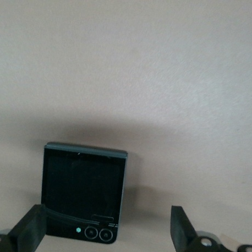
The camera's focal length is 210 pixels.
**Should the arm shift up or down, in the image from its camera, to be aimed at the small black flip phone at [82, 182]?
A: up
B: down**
A: up

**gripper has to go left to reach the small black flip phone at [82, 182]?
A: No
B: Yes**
B: Yes

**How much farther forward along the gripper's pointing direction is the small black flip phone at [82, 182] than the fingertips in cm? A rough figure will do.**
2cm

